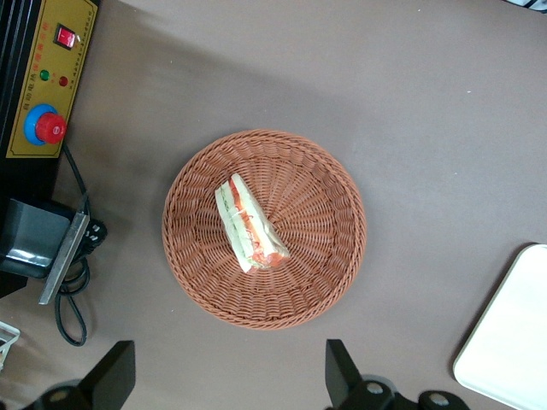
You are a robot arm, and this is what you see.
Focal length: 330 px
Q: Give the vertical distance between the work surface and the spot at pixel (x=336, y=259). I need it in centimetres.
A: 3 cm
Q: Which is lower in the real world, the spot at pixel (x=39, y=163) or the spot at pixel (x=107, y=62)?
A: the spot at pixel (x=107, y=62)
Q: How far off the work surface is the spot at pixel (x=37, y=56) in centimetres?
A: 10 cm
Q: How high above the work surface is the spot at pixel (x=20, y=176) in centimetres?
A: 8 cm
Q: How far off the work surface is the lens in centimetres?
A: 52 cm
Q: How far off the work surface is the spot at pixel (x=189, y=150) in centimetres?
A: 0 cm
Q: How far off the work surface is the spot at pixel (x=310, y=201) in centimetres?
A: 2 cm
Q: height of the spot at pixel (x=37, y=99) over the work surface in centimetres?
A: 8 cm
